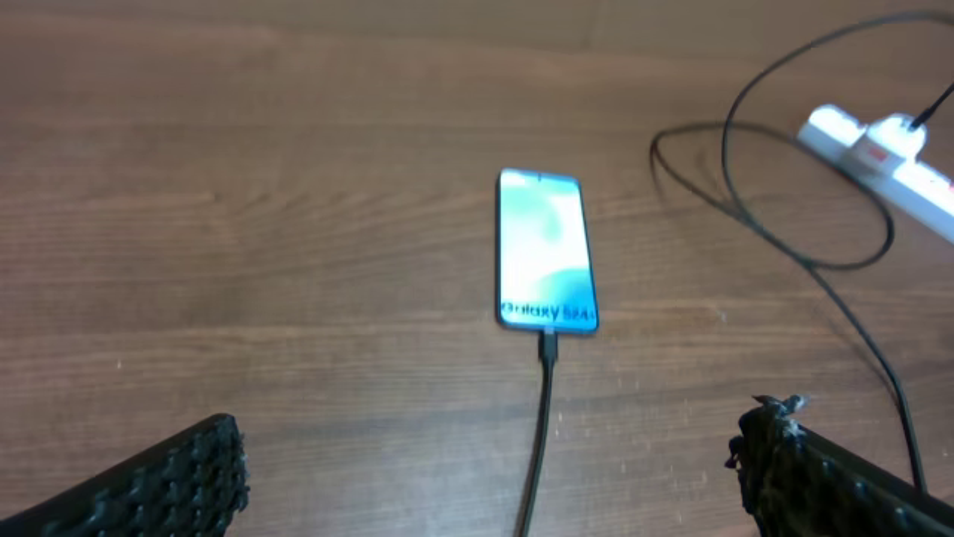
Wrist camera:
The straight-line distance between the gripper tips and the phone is 28.8 cm.
